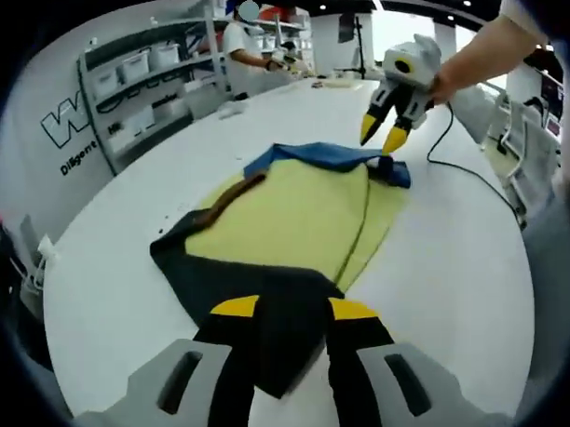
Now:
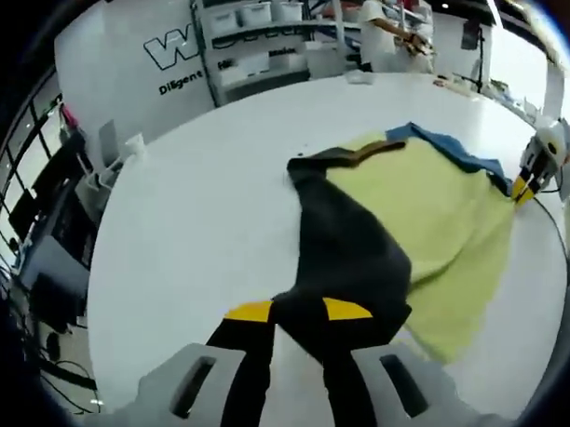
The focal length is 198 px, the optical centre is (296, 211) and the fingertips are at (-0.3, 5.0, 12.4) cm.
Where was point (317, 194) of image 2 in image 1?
[180, 272]
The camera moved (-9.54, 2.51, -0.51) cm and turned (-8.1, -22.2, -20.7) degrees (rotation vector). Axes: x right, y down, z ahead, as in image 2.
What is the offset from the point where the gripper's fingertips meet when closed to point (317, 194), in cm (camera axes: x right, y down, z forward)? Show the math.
Match in image 1: (180, 272)
Lens distortion: too large to triangulate
Depth ≈ 25.4 cm
Right of the camera = (x - centre x) × depth / focal length = (317 - 296) × 25.4 / 198 = 2.7 cm
Down from the camera = (y - centre y) × depth / focal length = (194 - 211) × 25.4 / 198 = -2.2 cm
Offset = (right, down, depth) - fingertips = (2.7, -2.2, 25.4) - (-0.3, 5.0, 12.4) = (3.0, -7.2, 13.0) cm
Is that point where the fingertips would close? no
